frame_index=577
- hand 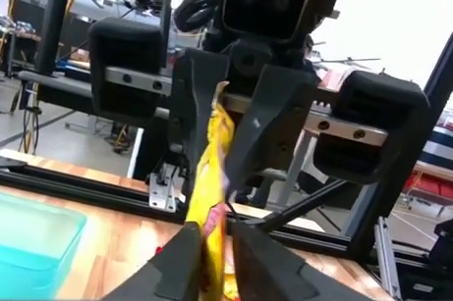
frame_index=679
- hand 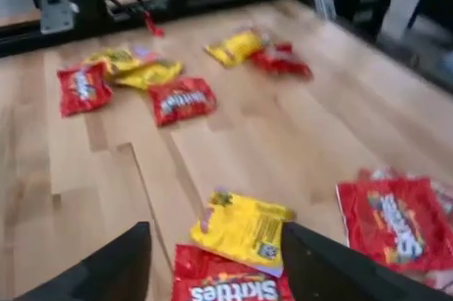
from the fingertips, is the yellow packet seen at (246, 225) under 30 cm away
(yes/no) yes
